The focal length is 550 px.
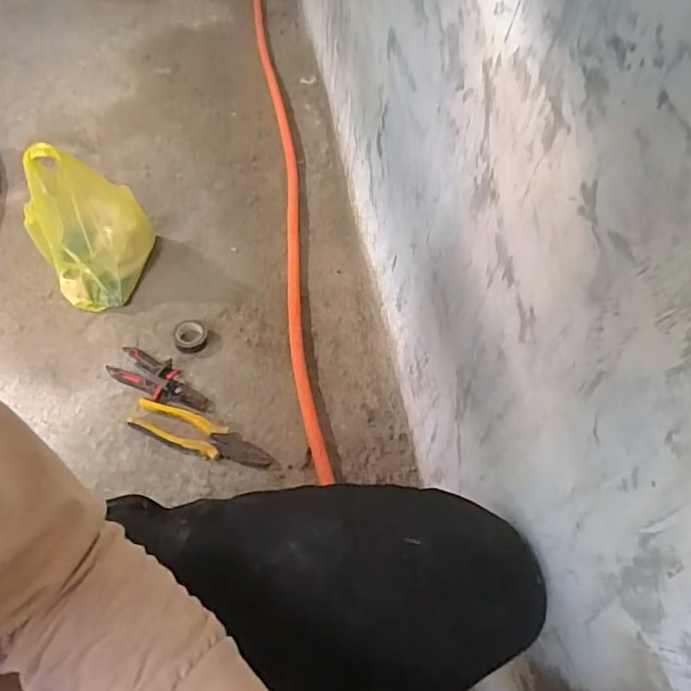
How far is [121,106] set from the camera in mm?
1347

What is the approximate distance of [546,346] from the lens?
0.411m

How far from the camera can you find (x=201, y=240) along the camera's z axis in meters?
1.072

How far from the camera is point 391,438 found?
0.846 metres

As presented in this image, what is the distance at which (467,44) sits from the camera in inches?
19.91

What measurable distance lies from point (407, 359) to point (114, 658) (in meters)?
0.581

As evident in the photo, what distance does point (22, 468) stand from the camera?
0.924 ft

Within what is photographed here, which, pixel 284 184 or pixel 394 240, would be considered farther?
pixel 284 184

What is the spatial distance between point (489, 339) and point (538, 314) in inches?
3.67

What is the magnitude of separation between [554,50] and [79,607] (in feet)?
1.423

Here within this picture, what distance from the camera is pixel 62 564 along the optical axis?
277 mm

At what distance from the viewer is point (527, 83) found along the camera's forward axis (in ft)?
1.310

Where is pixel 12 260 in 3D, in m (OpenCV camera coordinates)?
(-0.613, -0.158, 1.002)

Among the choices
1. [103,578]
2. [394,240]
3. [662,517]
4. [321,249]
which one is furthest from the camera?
[321,249]

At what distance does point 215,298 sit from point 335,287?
21.9 cm

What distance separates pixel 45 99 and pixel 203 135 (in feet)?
1.232

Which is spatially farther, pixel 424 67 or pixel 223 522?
pixel 424 67

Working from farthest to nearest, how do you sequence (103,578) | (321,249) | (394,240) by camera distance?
(321,249) > (394,240) > (103,578)

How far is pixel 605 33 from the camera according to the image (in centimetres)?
31.4

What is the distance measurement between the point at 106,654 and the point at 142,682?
0.076 feet

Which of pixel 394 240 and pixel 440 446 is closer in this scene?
pixel 440 446

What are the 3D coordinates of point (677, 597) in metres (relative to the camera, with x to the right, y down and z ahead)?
(0.181, 0.137, 0.312)

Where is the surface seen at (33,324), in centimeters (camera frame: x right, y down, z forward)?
(-53.5, -3.7, 93.8)
